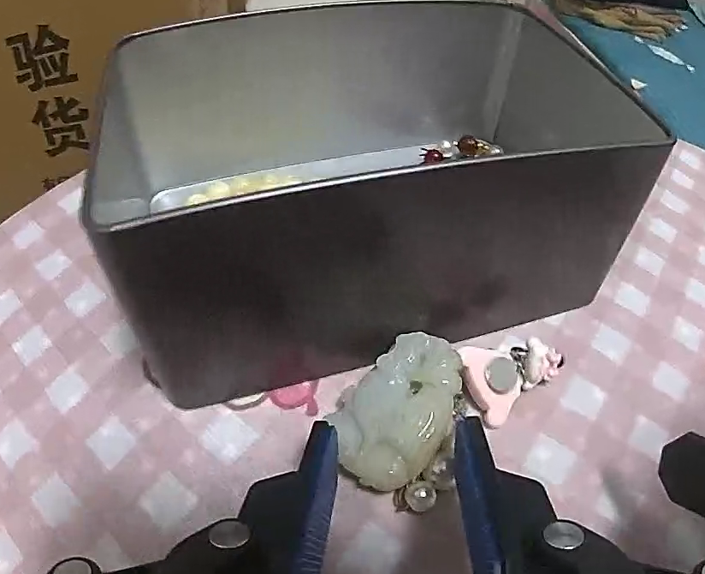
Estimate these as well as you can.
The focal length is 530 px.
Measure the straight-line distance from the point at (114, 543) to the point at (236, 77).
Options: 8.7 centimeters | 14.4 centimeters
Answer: 14.4 centimeters
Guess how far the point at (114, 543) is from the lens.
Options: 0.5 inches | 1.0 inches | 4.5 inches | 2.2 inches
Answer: 4.5 inches
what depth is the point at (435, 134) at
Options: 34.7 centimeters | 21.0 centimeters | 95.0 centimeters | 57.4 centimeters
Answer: 21.0 centimeters
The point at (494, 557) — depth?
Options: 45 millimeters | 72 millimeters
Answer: 72 millimeters
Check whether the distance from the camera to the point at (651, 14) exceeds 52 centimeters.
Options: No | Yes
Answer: Yes
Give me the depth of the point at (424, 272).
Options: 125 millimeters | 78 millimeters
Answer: 125 millimeters
